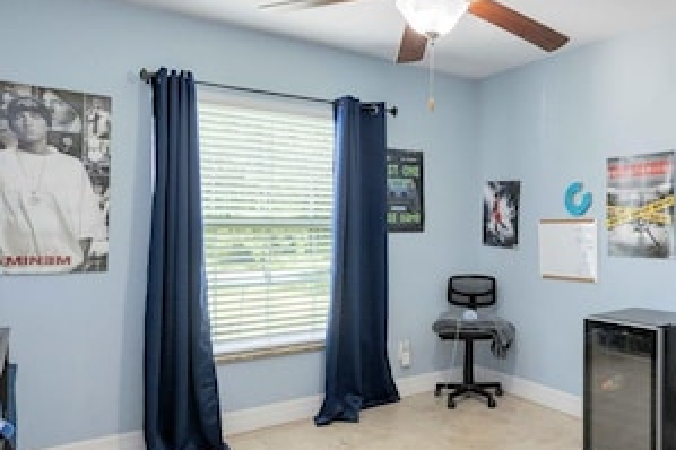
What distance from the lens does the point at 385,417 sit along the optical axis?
12.9 ft

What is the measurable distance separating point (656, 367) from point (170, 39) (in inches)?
129

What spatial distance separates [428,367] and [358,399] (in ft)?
2.38

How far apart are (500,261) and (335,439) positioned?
1.85m

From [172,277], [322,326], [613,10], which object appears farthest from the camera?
[322,326]

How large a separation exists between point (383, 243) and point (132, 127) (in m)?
1.70

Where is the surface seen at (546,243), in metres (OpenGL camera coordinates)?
(1.55, -0.14, -3.97)

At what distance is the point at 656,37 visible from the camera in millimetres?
3118

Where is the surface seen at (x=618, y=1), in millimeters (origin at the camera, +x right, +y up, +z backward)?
(1527, 1220, -2830)

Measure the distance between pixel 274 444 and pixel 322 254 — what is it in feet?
4.19

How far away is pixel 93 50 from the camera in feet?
11.5

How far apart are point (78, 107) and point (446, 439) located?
2783mm

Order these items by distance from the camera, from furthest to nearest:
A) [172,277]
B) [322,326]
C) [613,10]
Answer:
[322,326] → [172,277] → [613,10]

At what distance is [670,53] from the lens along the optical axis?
3.03 metres

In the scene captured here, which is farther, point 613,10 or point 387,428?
point 387,428

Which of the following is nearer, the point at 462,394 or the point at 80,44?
the point at 80,44

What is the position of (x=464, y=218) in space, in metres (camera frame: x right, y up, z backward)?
(1.08, 0.05, -4.60)

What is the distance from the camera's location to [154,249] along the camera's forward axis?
3507 mm

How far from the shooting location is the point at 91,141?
11.4 ft

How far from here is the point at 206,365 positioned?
357cm

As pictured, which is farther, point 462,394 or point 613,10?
point 462,394

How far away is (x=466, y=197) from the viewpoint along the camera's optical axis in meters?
4.60

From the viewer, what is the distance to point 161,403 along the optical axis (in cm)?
351
